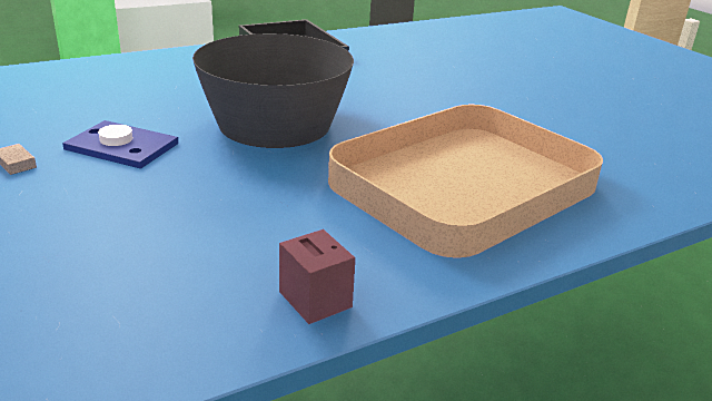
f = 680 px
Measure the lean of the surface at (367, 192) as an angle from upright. 0 degrees
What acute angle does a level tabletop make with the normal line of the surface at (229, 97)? 16 degrees
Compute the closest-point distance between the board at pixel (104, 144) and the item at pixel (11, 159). 51mm
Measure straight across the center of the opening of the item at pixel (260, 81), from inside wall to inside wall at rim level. 245mm
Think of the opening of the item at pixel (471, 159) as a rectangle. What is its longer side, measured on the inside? 330mm
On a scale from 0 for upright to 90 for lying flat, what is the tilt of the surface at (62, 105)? 90 degrees
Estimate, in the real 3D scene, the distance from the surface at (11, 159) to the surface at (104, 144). 123mm
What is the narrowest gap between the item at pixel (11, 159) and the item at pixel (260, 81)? 255mm
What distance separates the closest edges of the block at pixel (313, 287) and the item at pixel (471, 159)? 132mm
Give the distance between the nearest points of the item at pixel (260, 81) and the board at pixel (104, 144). 66mm
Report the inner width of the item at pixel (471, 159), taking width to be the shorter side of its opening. 255mm
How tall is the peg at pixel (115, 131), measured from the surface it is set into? 13mm
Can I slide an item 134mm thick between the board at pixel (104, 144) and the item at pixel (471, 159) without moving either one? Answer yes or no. yes
